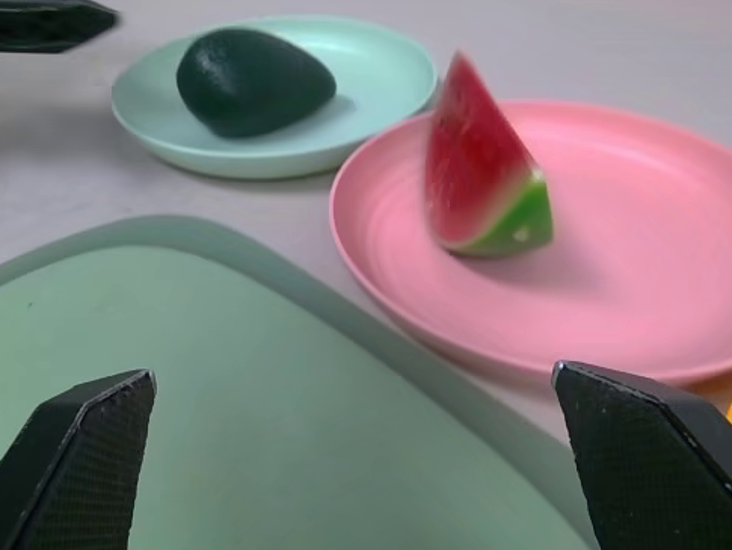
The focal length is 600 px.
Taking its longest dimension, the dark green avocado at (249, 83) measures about 92 mm.
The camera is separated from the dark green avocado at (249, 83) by 323 mm.
